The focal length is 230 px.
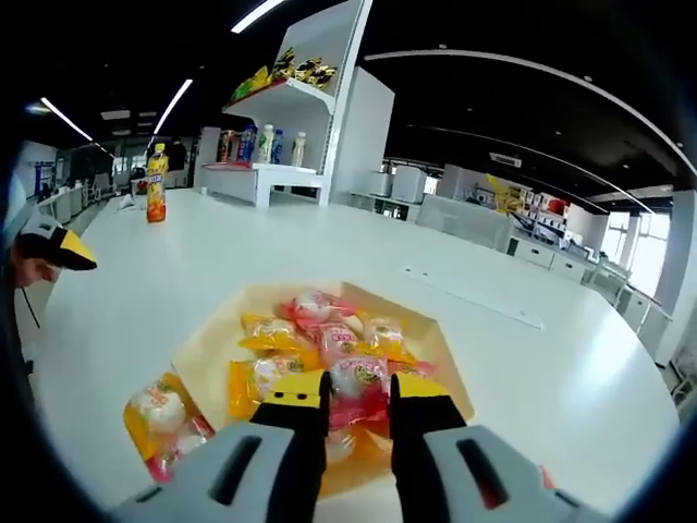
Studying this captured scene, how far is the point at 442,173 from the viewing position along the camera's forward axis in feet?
19.722

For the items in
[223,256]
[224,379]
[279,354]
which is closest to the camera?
[224,379]

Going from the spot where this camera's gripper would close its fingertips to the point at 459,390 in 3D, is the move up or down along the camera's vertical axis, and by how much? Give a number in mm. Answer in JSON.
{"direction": "down", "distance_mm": 32}

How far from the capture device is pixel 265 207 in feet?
2.678

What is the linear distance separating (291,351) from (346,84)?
45.90 inches

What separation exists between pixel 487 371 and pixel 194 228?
0.631 m

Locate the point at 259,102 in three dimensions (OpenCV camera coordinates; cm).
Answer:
(-48.9, -79.3, 85.6)

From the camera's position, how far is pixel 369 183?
8.500 feet

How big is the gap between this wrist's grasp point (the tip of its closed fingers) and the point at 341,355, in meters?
0.034

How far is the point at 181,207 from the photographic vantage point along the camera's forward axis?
25.97 inches

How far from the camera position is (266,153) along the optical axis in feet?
2.698

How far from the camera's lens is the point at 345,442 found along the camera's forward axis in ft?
0.307

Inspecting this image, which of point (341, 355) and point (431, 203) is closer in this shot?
point (341, 355)

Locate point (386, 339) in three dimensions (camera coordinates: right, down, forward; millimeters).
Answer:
(21, 59, 167)

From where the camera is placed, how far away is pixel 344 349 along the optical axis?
158 mm

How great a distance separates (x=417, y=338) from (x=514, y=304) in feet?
0.917

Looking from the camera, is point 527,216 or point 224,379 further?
point 527,216

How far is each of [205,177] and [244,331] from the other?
1.288 meters

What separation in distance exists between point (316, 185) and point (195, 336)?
96.4cm

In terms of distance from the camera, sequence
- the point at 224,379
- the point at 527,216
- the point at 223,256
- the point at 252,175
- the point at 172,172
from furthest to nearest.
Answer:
the point at 527,216 > the point at 172,172 > the point at 252,175 > the point at 223,256 > the point at 224,379

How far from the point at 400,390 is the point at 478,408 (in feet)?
0.383

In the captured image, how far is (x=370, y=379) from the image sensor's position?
121 millimetres

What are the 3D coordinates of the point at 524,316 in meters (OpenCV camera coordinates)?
(0.284, 0.092, 0.309)

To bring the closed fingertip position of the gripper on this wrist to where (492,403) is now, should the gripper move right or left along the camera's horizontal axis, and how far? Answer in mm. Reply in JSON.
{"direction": "right", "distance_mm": 107}

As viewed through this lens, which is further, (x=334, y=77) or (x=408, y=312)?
(x=334, y=77)

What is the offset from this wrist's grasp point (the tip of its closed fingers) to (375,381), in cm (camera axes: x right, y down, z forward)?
(-0.1, 1.4, -0.7)

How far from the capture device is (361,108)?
8.145 feet
